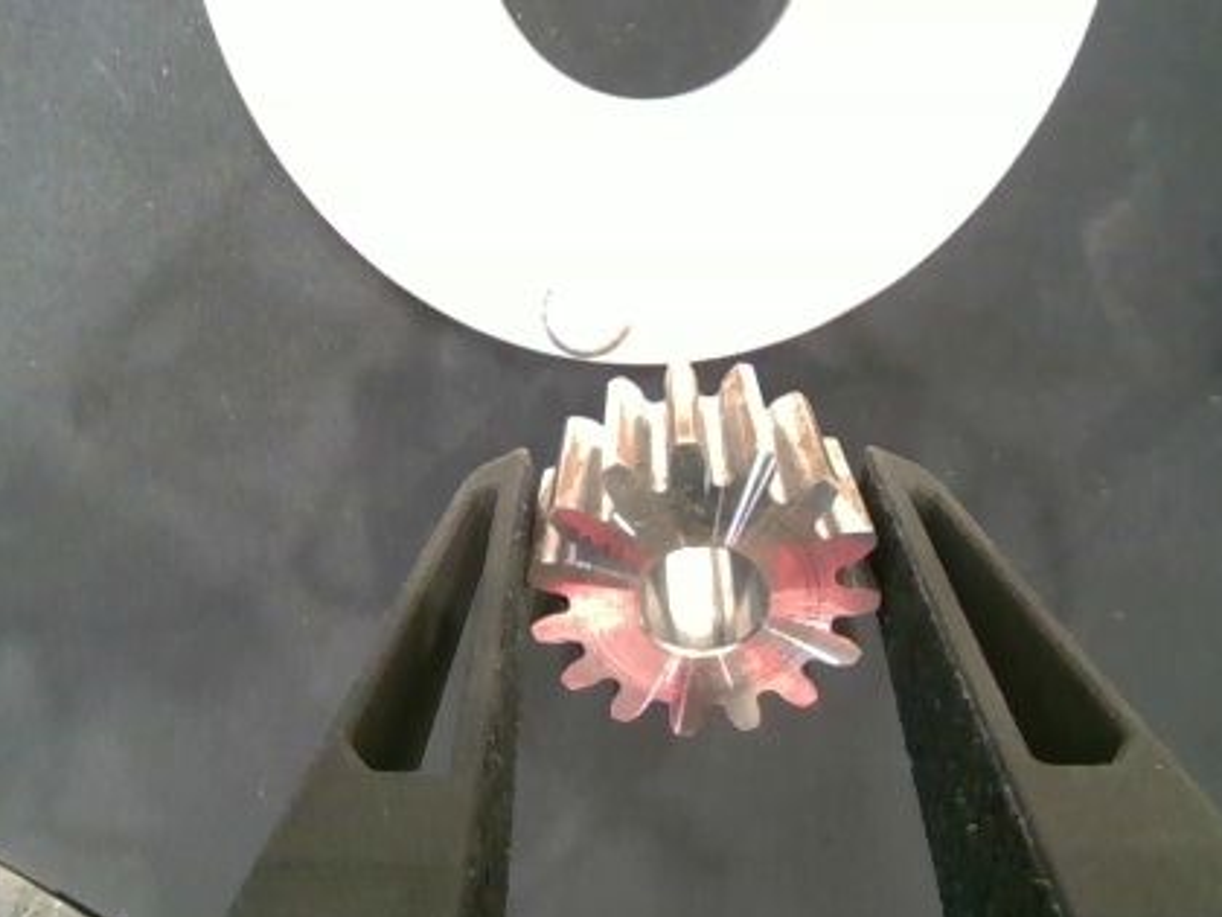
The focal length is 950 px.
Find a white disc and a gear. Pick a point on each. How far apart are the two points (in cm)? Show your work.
White disc: at (661, 228), depth ≈ 15.9 cm
Gear: at (705, 540), depth ≈ 10.8 cm
Offset in the image plane ≈ 5.2 cm
Depth offset = 15.9 − 10.8 = 5.1 cm
Total distance = √(offset in the image plane² + depth offset²) = √(5.2² + 5.1²) = 7.3 cm
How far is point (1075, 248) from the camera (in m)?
0.165
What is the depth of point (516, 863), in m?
0.235
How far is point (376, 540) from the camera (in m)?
0.194
